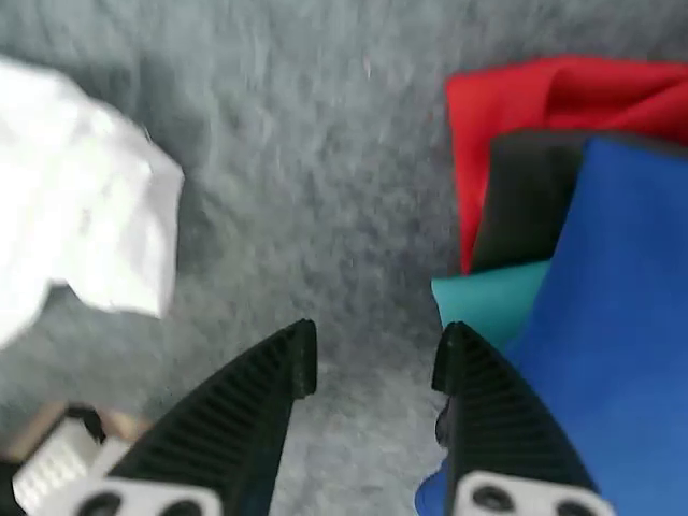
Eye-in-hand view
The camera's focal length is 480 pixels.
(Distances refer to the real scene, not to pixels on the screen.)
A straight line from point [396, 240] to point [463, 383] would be 11.5 centimeters long.
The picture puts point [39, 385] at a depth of 24.9 centimeters.
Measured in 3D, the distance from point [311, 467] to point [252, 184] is 16.4 centimeters.
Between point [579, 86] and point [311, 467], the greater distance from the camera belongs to point [311, 467].
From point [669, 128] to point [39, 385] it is 30.7 centimeters.
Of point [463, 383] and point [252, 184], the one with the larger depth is point [252, 184].
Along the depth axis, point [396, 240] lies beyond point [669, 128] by 3.8 centimeters.
